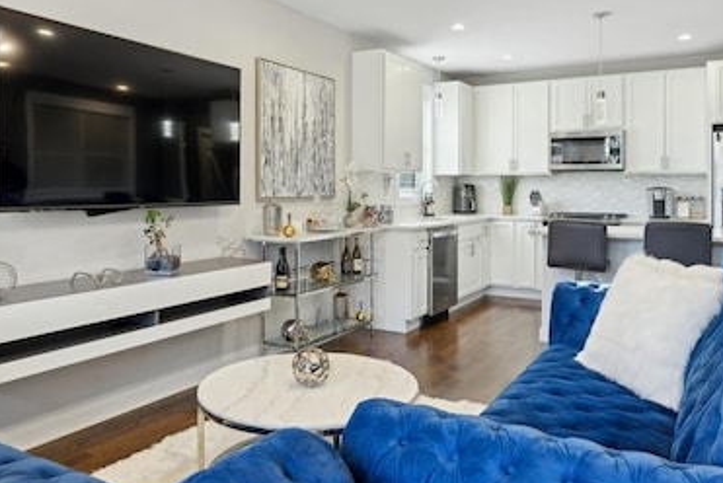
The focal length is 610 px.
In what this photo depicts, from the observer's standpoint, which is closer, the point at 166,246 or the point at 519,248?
the point at 166,246

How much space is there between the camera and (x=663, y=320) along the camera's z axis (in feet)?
7.19

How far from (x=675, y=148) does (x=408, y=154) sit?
271 cm

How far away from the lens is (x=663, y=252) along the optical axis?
4033 mm

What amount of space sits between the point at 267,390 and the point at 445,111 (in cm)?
489

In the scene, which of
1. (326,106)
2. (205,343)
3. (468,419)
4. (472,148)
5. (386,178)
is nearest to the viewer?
(468,419)

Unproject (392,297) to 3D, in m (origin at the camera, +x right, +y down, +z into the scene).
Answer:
(0.26, 0.46, 5.28)

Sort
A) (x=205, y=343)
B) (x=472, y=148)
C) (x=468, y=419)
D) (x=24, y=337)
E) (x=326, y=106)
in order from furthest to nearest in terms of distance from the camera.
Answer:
(x=472, y=148)
(x=326, y=106)
(x=205, y=343)
(x=24, y=337)
(x=468, y=419)

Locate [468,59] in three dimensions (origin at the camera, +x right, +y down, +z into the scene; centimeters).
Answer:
(113, -194, 633)

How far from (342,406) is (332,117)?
3.21m

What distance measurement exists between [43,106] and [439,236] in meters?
3.60

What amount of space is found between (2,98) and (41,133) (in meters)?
0.23

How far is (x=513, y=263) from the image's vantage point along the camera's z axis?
6.70m

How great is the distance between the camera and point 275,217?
4.31 m

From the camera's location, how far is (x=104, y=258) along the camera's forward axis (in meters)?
3.28

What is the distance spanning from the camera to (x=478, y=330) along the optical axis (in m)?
5.39

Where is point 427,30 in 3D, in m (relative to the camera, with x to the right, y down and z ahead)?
(0.58, -1.84, 5.18)

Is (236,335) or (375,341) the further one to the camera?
(375,341)

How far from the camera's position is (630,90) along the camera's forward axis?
20.2 feet

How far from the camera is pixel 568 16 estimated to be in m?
4.78

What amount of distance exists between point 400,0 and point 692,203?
3.92 m

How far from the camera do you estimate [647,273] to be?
2.44m

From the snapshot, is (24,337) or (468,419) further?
(24,337)
